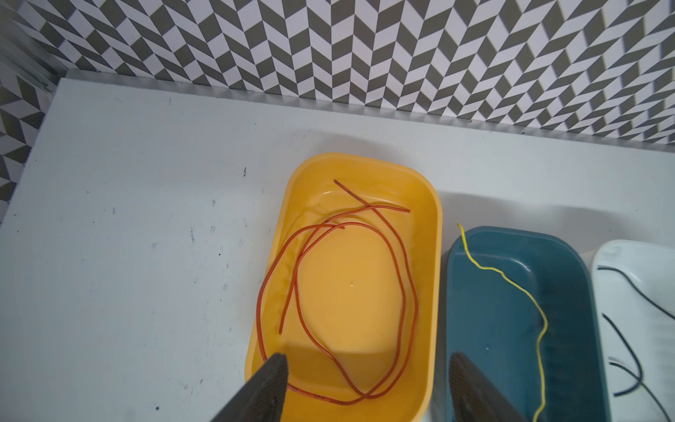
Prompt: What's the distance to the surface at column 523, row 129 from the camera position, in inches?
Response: 15.9 inches

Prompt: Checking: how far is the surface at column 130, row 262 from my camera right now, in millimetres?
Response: 272 millimetres

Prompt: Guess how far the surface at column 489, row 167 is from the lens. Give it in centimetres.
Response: 37.7 centimetres

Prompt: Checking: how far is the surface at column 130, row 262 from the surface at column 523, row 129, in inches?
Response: 23.4 inches

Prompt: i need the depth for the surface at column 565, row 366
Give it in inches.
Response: 11.1 inches

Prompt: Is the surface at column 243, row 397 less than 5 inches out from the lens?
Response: yes

